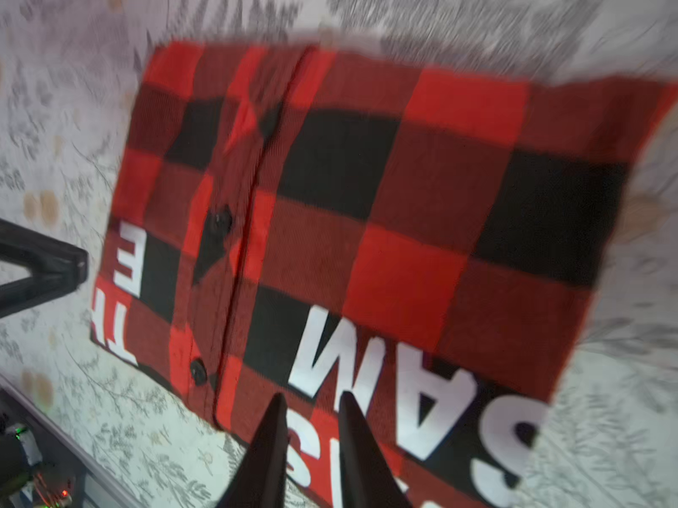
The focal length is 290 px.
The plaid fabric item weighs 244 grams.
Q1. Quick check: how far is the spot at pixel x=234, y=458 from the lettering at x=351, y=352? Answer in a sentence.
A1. The distance separating the spot at pixel x=234, y=458 and the lettering at x=351, y=352 is roughly 0.154 m.

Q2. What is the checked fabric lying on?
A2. It is lying on a pale surface with a floral pattern.

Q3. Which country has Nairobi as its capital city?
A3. Nairobi is the capital of Kenya.

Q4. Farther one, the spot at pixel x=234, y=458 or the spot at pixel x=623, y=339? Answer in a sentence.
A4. As for the spot at pixel x=234, y=458 and the spot at pixel x=623, y=339, the farther away is the spot at pixel x=234, y=458.

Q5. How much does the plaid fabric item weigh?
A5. The plaid fabric item weighs 244 grams.

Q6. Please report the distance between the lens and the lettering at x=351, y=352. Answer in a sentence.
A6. In camera coordinates, the lettering at x=351, y=352 has a depth of 0.138 m.

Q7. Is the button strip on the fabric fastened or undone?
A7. Fastened

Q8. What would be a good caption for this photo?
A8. A robot gripper reaches over a red and black plaid cloth printed with white letters.

